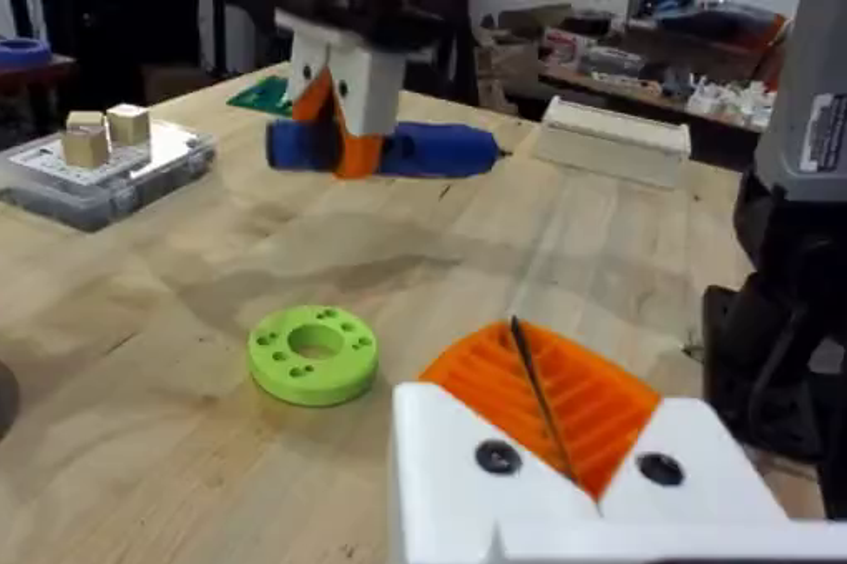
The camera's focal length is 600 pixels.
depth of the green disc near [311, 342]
~47.7 centimeters
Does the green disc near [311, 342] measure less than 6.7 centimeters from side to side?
nope
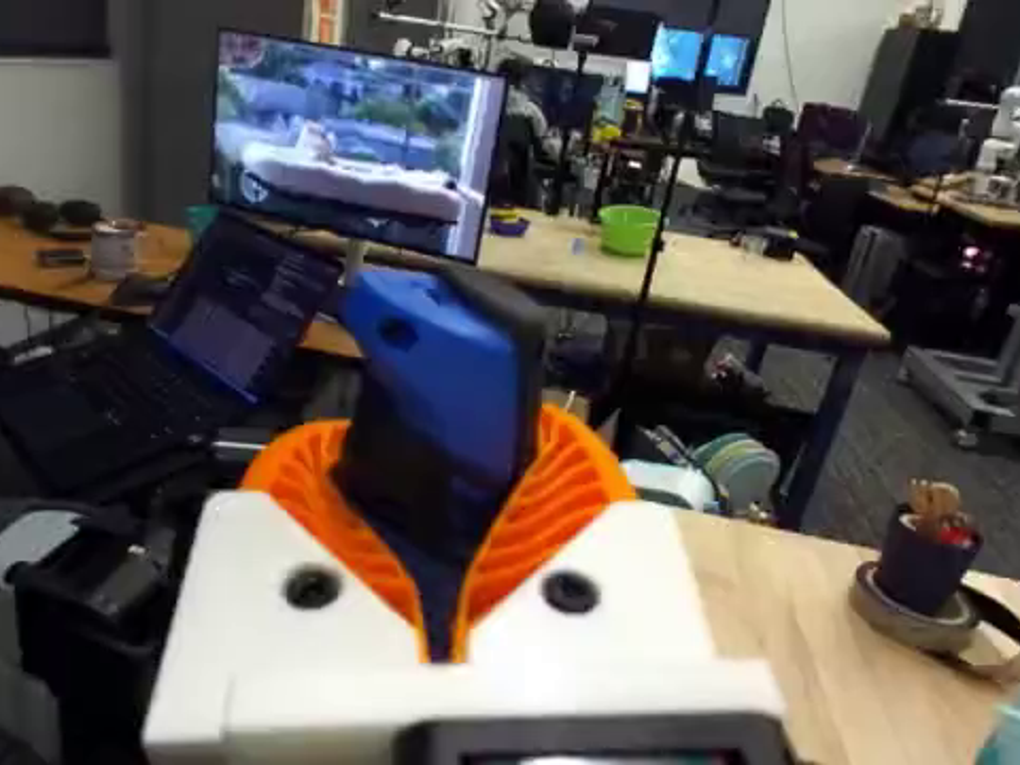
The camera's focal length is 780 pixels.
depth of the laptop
~93.8 centimeters
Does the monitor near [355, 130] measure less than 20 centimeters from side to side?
nope
